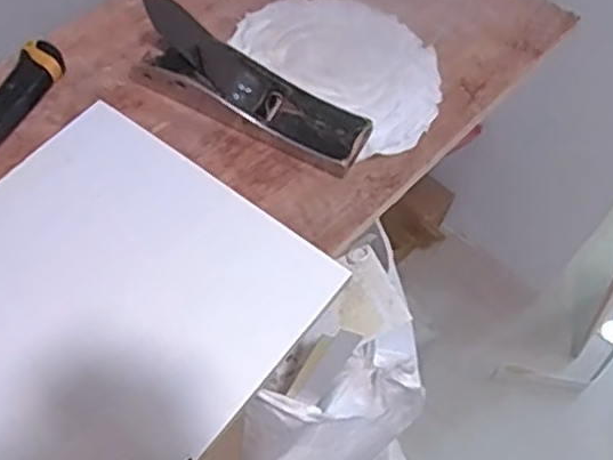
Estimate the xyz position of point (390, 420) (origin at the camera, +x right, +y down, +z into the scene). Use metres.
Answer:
(0.099, 0.226, 0.889)

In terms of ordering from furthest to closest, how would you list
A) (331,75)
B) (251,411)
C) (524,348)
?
1. (524,348)
2. (251,411)
3. (331,75)

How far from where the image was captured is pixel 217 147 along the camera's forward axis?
23.55 inches

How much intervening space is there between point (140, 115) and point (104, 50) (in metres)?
0.094

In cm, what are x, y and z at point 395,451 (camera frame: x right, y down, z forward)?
(16.0, 40.1, 136.1)

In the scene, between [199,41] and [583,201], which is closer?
[199,41]

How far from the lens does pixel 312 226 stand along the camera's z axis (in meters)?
0.561

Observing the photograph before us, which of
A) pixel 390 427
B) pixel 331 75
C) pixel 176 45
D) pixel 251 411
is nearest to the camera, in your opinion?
pixel 176 45

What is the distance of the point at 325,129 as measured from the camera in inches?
23.03

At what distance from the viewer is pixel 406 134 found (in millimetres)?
616

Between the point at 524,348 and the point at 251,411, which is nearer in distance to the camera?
the point at 251,411

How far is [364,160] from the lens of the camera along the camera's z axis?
599 millimetres

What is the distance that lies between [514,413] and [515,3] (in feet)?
3.019

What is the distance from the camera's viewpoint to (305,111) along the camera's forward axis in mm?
593

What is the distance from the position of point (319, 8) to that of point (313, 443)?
0.487 m

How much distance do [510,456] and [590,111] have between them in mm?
684

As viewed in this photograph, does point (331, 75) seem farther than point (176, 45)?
Yes

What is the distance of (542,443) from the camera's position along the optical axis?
4.618 feet

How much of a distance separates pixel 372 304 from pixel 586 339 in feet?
2.890

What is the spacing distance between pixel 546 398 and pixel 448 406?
20.1 cm

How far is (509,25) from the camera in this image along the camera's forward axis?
70.2 centimetres

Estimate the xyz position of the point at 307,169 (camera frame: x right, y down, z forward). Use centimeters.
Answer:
(0.0, -4.8, 59.1)

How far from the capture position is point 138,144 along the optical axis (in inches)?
22.24
